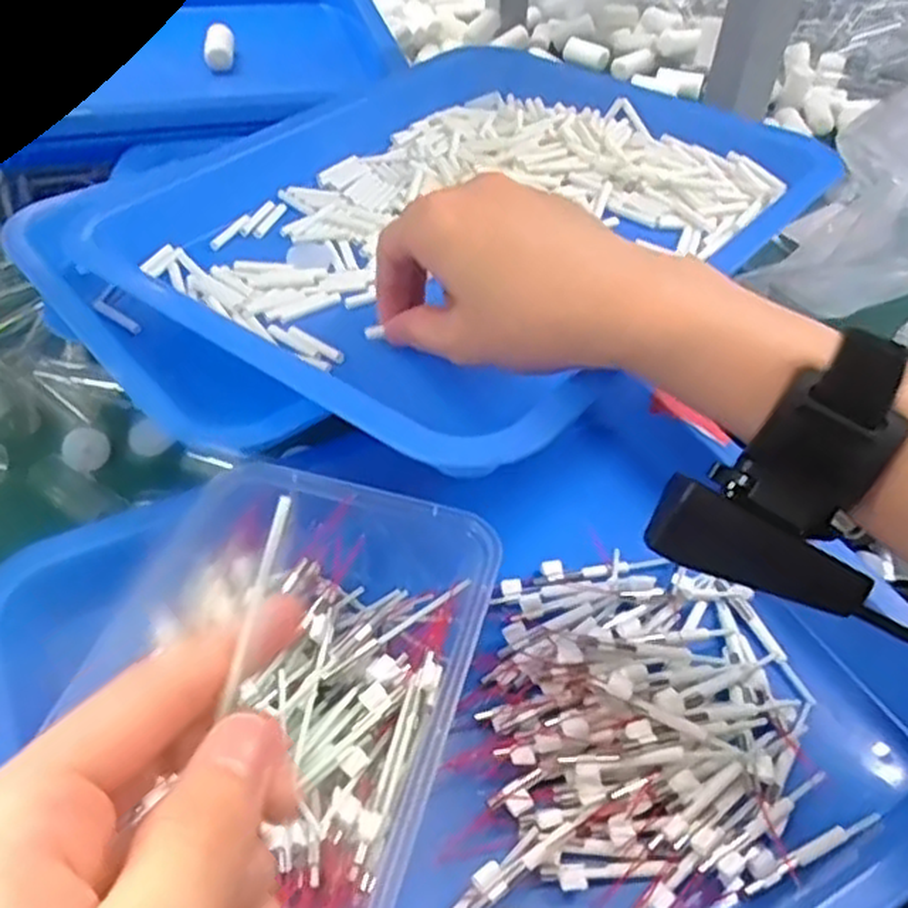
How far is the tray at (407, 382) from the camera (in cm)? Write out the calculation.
Endpoints: (130, 398), (820, 141)
Real size ≈ 39.0 cm
Size in pixels = √((820 - 130)² + (398 - 141)²) = 736 px
Focal length ≈ 820 px
Distance from the camera = focal length × real size / size in pixels = 820 × 39.0 / 736 = 43.5 cm
